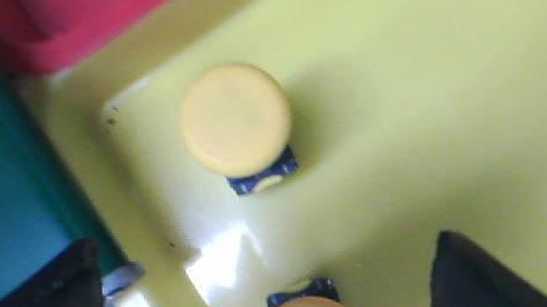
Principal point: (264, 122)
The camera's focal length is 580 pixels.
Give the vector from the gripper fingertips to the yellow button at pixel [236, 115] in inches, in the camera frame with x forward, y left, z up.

(3.0, 0.5, 1.4)

